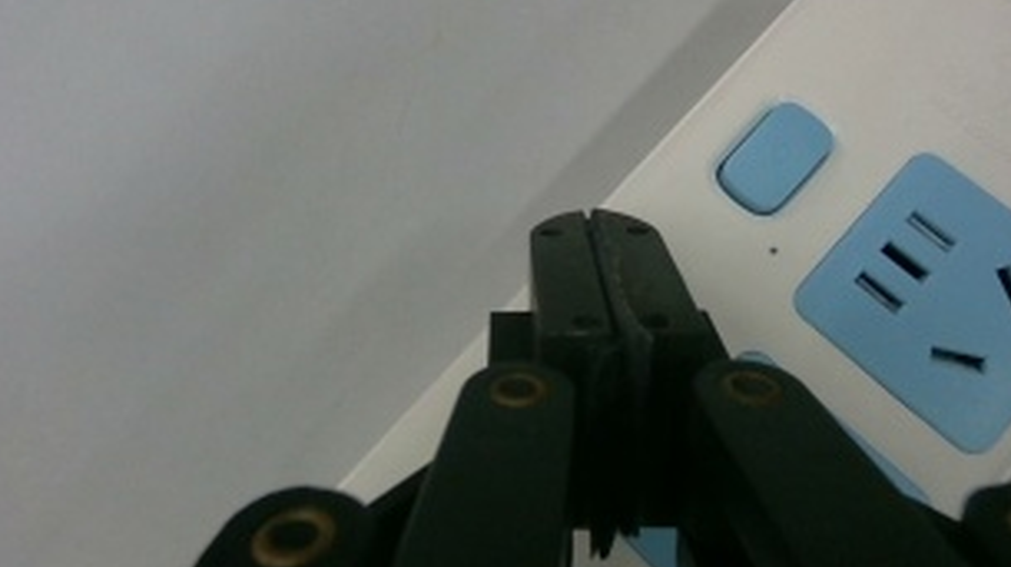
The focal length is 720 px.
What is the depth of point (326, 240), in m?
0.15
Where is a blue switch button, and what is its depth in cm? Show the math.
Location: (773, 157)
Edges: (735, 197), (815, 117)
Apparent span = sqrt((815 - 735)**2 + (197 - 117)**2) = 113 px
True span ~ 1.9 cm
Depth = focal length * true span / apparent span = 720 * 1.9 / 113 = 12.1 cm
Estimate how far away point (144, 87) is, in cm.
16.4
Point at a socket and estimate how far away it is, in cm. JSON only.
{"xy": [956, 300], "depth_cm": 10.8}
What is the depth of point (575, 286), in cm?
8.0
